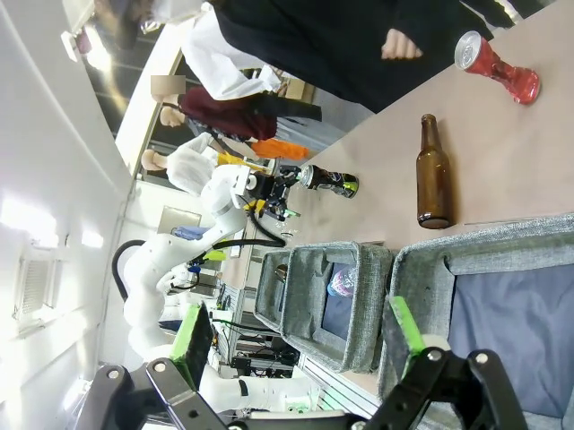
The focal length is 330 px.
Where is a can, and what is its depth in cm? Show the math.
Location: (316, 178)
Endpoints: (302, 174), (357, 188)
Apparent span = sqrt((357 - 302)**2 + (188 - 174)**2) = 57 px
True span ~ 13.5 cm
Depth = focal length * true span / apparent span = 330 * 13.5 / 57 = 78.2 cm
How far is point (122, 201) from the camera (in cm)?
464.8
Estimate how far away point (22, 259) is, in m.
2.023
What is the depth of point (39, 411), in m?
2.118
